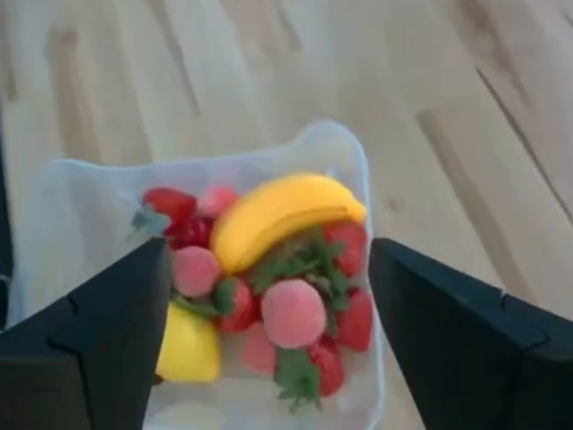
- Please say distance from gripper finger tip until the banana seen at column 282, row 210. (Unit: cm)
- From the end effector fingertips to the banana seen at column 282, row 210 it is 14.5 cm.
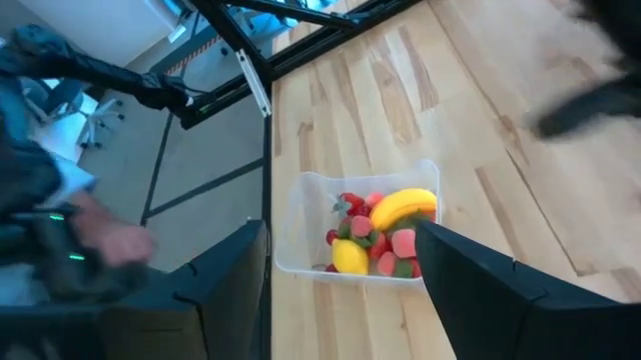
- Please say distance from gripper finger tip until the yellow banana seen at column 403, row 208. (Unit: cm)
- From the end effector fingertips to the yellow banana seen at column 403, row 208 it is 31.1 cm.
